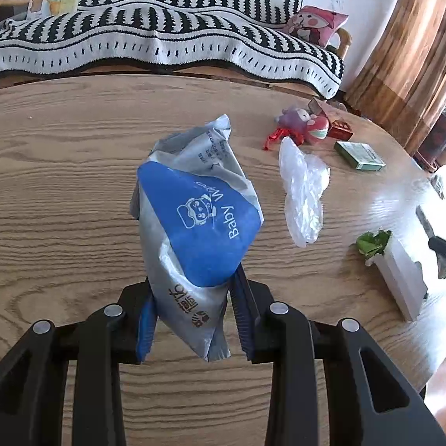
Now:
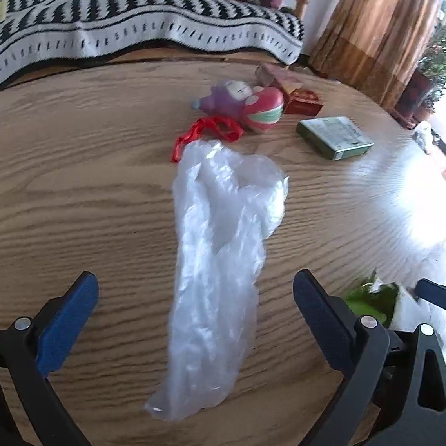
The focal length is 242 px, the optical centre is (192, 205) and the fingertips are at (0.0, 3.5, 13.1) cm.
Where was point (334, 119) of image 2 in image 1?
[359, 144]
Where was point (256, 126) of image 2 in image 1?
[312, 139]
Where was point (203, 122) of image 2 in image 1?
[282, 131]
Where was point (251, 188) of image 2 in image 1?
[313, 166]
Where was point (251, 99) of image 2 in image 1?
[310, 122]
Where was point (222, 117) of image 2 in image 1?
[292, 130]
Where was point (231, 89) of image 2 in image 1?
[299, 113]
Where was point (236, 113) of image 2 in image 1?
[301, 129]
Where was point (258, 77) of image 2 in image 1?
[310, 108]
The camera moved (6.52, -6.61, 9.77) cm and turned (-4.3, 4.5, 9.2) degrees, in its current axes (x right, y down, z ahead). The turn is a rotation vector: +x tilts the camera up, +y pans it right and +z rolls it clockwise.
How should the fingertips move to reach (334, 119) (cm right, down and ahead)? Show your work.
Same point in image 1: (359, 144)
Lens distortion: too large to triangulate
Depth by eye ≈ 24.1 cm
Right of the camera ≈ 17.1 cm
Down from the camera ≈ -10.3 cm
From the fingertips = (right, down, depth) − fingertips = (17.1, -10.3, 24.1) − (0.0, 3.5, 13.1) = (17.1, -13.8, 11.0) cm
Would the fingertips close on that exact spot? no
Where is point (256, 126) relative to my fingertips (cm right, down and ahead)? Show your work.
Same point in image 1: (312, 139)
Lens distortion: too large to triangulate
Depth by eye ≈ 19.0 cm
Right of the camera ≈ 5.4 cm
Down from the camera ≈ -6.6 cm
From the fingertips = (right, down, depth) − fingertips = (5.4, -6.6, 19.0) − (0.0, 3.5, 13.1) = (5.4, -10.1, 5.9) cm
Would the fingertips close on that exact spot? no
